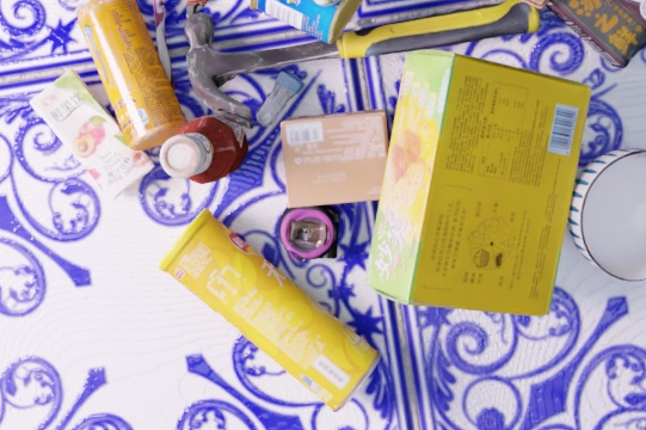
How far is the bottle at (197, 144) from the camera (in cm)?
94.8
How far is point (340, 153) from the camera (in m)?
0.95
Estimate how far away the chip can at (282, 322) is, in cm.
101.3
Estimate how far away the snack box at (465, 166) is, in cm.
94.2
